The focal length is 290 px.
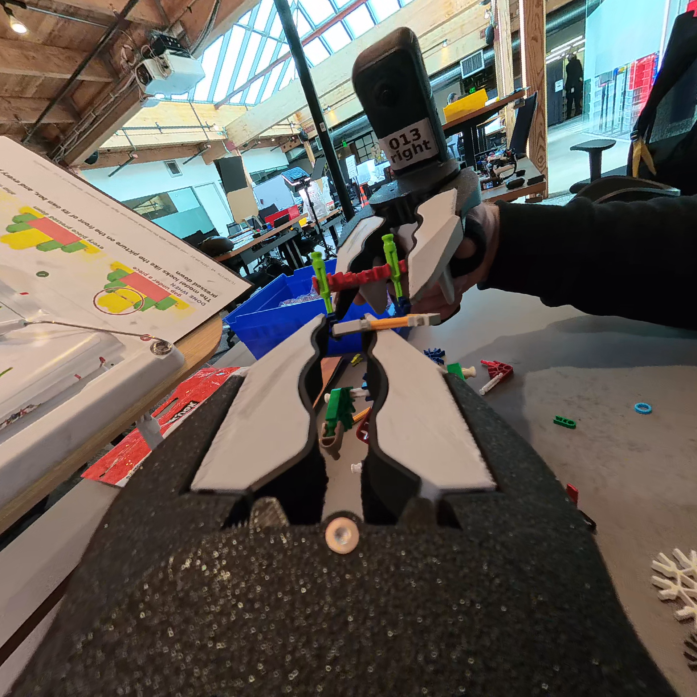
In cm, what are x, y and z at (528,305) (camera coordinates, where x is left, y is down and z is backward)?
(-24.7, -5.9, -40.3)

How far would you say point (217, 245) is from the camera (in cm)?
205.7

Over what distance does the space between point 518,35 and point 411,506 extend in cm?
672.7

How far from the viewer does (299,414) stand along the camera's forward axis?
0.08 m

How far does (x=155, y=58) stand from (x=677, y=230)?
4.92 m

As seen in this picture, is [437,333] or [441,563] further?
[437,333]

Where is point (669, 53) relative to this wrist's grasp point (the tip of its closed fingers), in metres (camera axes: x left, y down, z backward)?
(-1.160, -1.048, -0.904)

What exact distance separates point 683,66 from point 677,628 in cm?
183.3

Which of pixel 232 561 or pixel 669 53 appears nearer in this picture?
pixel 232 561

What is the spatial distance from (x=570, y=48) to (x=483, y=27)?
56.42 inches

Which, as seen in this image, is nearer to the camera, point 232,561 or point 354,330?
point 232,561

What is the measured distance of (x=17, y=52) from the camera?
3242 millimetres

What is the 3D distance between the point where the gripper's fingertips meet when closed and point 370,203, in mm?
131

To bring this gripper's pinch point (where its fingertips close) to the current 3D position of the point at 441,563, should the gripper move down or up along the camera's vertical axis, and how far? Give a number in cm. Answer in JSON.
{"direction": "down", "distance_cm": 5.1}

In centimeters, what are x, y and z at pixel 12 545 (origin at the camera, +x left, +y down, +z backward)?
(40.4, 23.7, -35.2)

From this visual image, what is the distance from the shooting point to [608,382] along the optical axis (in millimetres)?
260

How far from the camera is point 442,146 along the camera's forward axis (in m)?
0.23

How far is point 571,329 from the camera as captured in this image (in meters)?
0.33

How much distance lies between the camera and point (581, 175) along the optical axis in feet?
10.42

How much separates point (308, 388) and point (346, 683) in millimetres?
68

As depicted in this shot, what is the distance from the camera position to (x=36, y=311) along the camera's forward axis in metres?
0.19

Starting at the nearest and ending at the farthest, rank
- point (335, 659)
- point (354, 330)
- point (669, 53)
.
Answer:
point (335, 659)
point (354, 330)
point (669, 53)

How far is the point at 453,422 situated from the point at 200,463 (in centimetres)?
6.3

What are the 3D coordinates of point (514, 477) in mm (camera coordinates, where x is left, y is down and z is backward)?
(-37, 29, -65)

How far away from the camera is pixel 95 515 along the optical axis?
0.35 metres

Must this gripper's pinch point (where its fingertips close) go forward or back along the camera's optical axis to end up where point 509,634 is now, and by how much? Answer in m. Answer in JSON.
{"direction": "back", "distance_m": 0.111}

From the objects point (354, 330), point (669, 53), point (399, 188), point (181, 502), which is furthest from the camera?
point (669, 53)
